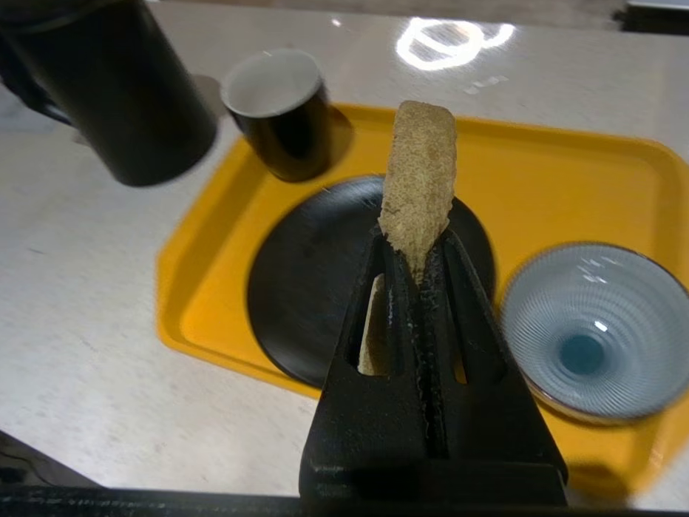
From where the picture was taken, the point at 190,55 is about sixty-four centimetres away.
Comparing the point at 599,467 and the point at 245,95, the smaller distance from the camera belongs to the point at 599,467.
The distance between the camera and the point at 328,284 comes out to thirty-nine centimetres.
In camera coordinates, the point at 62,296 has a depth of forty-seven centimetres.
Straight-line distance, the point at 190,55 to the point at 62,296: thirty-five centimetres.
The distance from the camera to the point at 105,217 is fifty-two centimetres.
